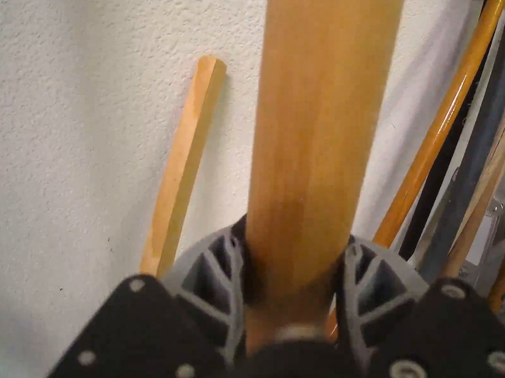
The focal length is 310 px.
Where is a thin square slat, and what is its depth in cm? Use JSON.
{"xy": [184, 165], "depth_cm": 24.7}
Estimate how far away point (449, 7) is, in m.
0.419
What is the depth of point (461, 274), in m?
0.643
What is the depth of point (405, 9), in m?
0.377
